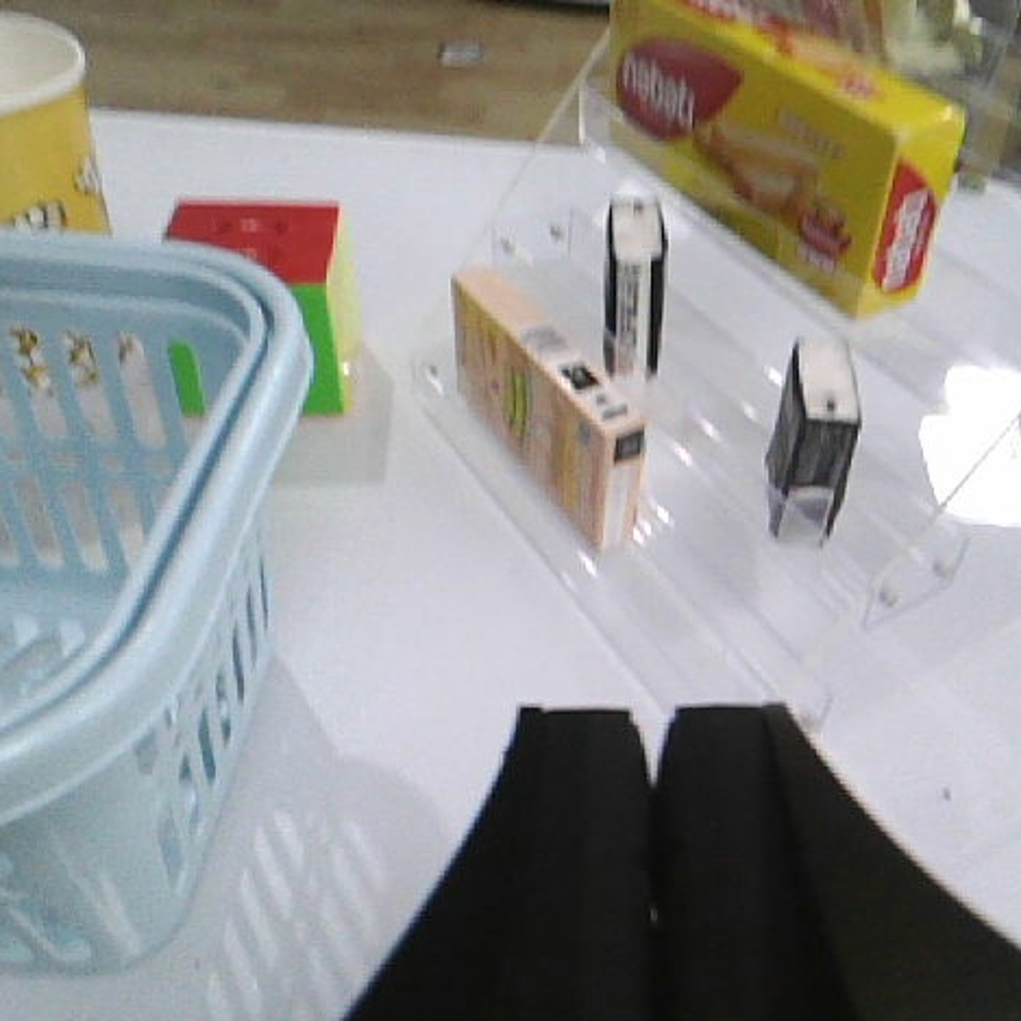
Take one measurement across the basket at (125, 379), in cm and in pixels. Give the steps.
Actual size ≈ 24.9 cm
Edges: (127, 244), (127, 963)
Size in pixels = 963 - 244 = 719 px
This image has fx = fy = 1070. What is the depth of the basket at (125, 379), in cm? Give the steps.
Depth = focal length · actual size / size in pixels = 1070 · 24.9 / 719 = 37.1 cm
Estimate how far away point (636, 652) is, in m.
0.505
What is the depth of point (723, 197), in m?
0.499
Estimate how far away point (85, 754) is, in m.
0.248
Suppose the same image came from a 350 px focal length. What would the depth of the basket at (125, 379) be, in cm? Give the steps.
Depth = focal length · actual size / size in pixels = 350 · 24.9 / 719 = 12.1 cm
